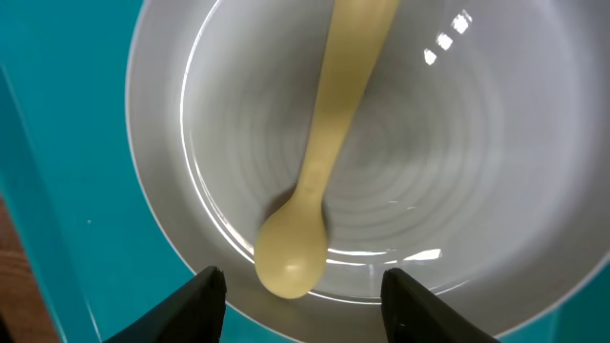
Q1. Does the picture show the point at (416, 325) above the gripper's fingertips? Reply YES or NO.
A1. NO.

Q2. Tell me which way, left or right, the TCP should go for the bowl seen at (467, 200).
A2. Right.

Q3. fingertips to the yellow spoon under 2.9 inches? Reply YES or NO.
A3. YES.

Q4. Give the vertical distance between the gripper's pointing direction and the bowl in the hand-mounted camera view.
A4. 0.4 inches up.

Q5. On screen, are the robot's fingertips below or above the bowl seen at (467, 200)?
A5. Below.

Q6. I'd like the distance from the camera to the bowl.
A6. Approx. 4.8 inches.

